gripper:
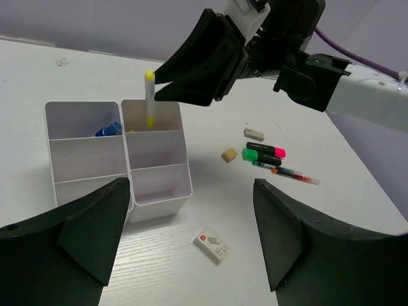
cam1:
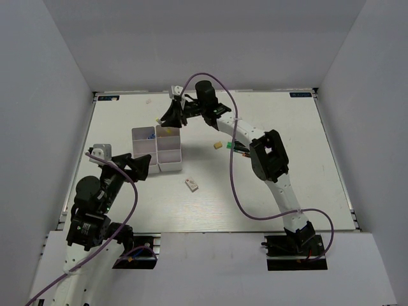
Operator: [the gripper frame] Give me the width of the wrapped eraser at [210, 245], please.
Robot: about 32 millimetres
